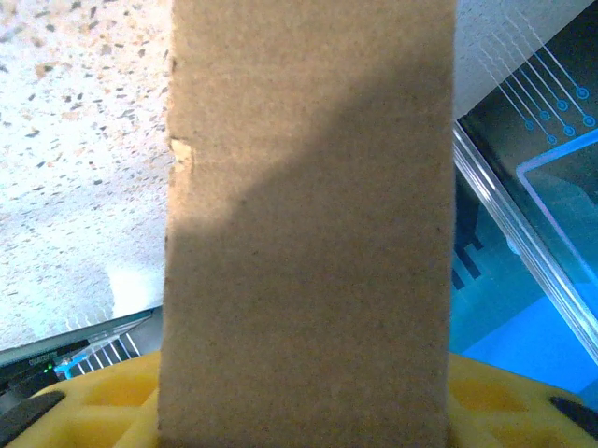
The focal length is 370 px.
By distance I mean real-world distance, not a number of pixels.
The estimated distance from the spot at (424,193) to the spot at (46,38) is 88 mm.
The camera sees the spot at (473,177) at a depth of 770 mm.
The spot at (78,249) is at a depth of 200 mm.
